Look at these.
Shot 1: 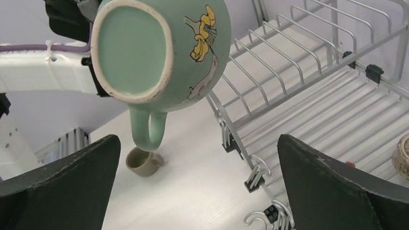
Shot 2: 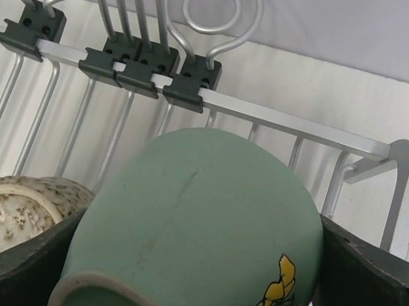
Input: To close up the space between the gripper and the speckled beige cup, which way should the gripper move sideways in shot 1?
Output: right
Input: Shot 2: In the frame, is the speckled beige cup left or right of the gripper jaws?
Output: left
